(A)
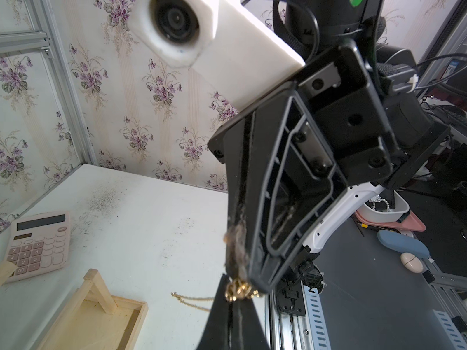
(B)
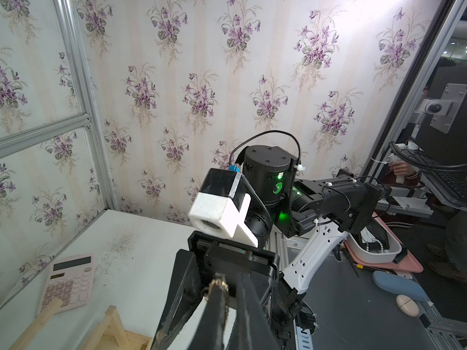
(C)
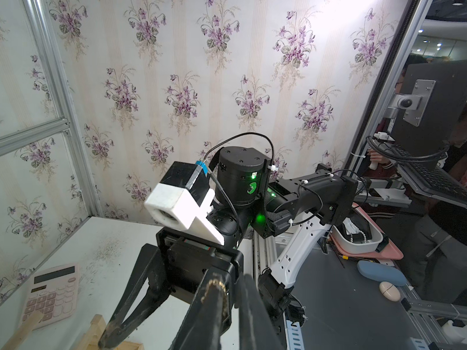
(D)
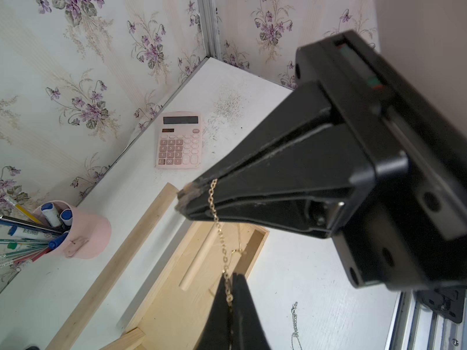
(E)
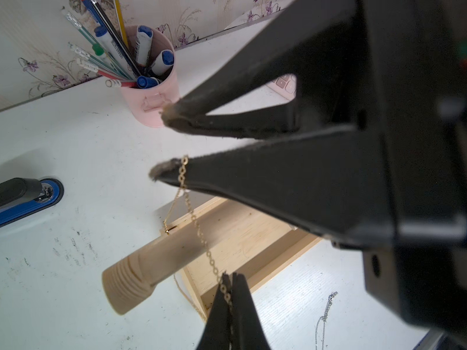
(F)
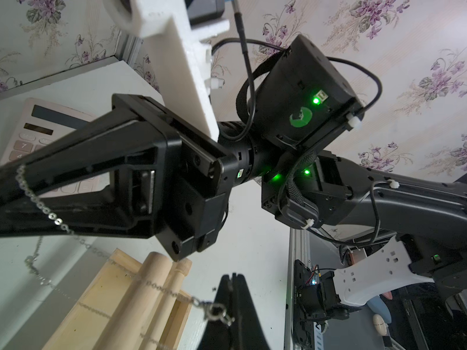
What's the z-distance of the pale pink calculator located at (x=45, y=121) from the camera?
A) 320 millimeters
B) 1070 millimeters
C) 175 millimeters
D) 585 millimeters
A
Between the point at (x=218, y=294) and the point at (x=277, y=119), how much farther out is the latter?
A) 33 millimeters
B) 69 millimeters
B
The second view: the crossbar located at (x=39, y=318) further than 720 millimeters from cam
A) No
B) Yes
A
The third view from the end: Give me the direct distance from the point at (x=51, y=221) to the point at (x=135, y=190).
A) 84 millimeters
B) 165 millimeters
B
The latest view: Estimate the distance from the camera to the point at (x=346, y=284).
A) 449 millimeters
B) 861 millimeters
A
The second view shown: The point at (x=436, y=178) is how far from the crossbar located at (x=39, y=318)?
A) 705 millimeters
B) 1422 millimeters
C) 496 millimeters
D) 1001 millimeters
D
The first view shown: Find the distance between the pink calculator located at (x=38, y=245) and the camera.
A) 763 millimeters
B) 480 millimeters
B
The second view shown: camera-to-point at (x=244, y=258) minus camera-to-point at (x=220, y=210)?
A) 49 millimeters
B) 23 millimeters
A
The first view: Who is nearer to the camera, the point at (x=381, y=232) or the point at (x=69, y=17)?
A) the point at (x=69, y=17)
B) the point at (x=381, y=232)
A
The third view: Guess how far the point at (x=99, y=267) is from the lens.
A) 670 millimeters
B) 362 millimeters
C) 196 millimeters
A
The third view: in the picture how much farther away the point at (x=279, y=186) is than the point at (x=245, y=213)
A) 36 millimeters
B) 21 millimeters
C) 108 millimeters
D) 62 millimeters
D
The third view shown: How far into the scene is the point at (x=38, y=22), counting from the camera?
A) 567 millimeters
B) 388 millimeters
A
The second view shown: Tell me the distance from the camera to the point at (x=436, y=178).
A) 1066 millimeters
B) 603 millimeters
B
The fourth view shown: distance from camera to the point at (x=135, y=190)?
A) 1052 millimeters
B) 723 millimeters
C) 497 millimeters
C
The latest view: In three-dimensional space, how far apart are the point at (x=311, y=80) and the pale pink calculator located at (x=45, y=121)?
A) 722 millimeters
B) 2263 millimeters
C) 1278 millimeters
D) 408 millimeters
D
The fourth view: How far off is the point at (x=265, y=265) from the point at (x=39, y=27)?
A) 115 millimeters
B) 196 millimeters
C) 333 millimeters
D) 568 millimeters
D
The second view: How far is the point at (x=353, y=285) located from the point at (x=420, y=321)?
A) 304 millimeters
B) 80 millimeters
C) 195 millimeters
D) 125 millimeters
C
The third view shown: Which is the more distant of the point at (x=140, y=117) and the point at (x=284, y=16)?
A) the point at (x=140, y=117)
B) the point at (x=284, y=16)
A
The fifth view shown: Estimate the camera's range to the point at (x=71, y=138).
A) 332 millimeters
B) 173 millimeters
A
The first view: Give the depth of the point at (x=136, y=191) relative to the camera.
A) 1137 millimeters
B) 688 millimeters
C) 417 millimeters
B
